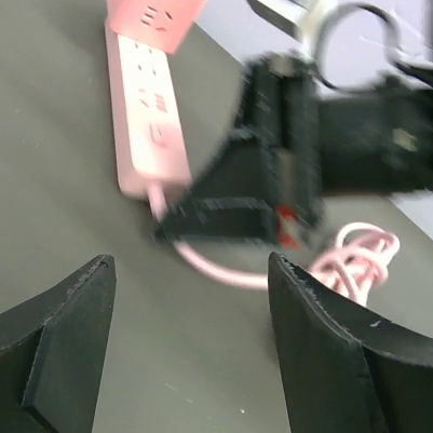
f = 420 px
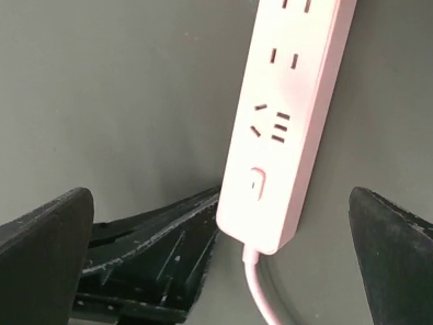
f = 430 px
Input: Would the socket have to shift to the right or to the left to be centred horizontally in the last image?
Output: left
